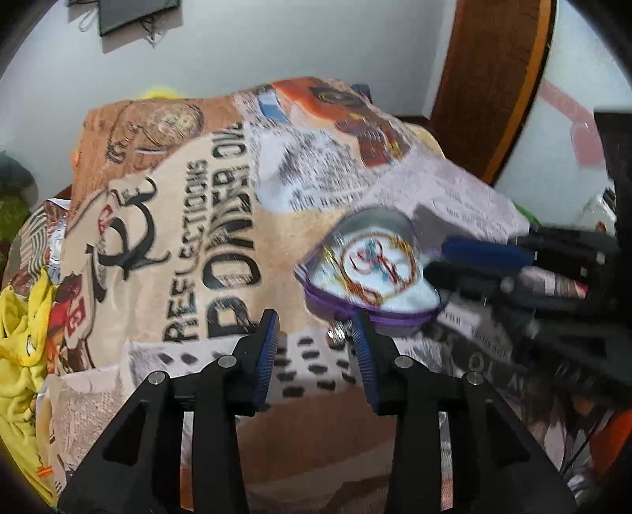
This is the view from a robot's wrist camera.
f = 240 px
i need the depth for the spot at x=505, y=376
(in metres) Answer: It's roughly 0.124 metres from the lens.
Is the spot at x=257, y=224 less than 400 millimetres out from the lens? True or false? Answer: true
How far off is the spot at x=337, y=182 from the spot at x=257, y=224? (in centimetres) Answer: That's roughly 11.6 centimetres.
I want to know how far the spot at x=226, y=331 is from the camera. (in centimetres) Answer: Close to 12.7 centimetres.
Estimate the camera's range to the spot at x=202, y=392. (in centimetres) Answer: 6.0 centimetres from the camera.
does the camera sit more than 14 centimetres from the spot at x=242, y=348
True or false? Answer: false
